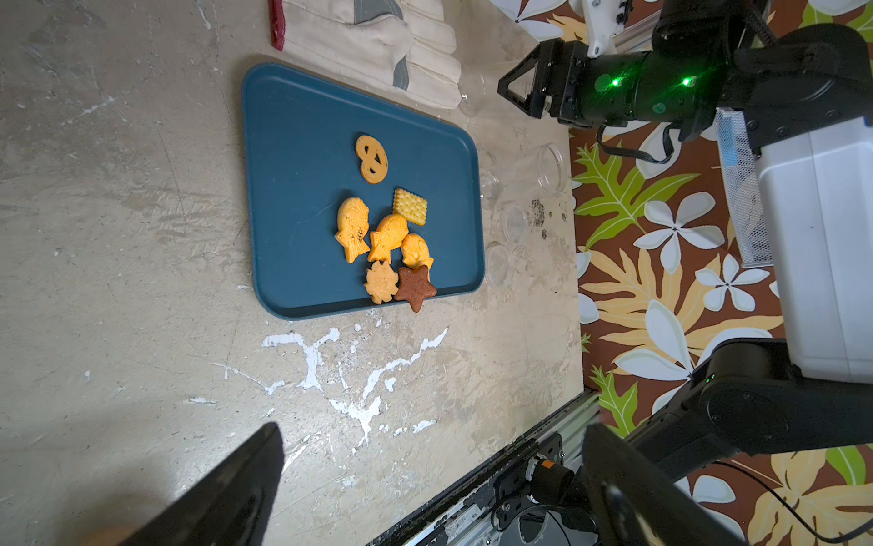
Query: If I'm looking through this camera, how far away is the brown star?
Result: Approximately 35 cm
Query: How far must the end effector move forward until its tips are level with the orange fish-shaped toy biscuit at (x=386, y=240)?
Result: Approximately 26 cm
Query: What planar nudge makes the fingers point straight at the blue tray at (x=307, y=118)?
Result: Left by 13 cm and up by 8 cm
Query: Relative to my gripper, is the orange fish-shaped toy biscuit at (x=386, y=240) on the left or the right?
Result: Left
Query: Checking alignment with the brown star: does the arm go left or right?
Result: Left
Query: if the hand moves 10 cm straight ahead, does it still fall short of the blue tray
True or false?
Result: True
